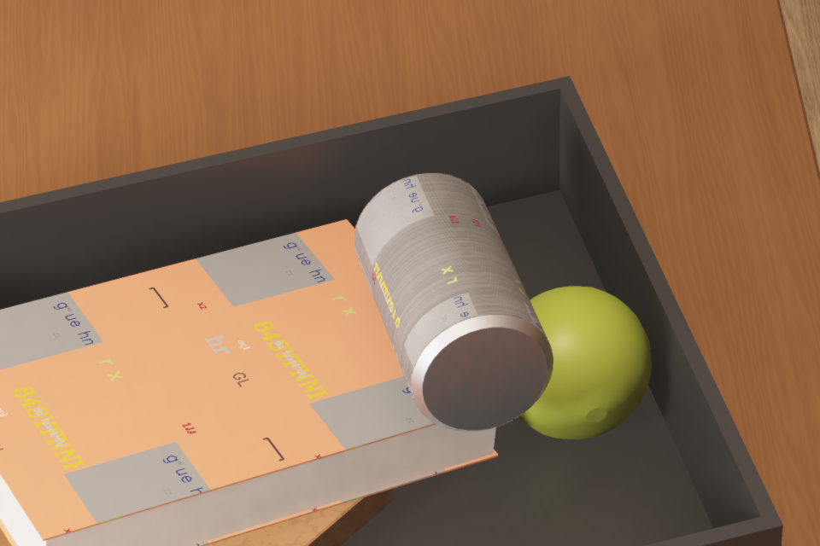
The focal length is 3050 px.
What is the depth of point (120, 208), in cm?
149.1
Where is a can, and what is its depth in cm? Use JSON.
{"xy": [452, 303], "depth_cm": 135.6}
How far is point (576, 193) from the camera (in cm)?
153.3
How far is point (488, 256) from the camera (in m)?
1.387
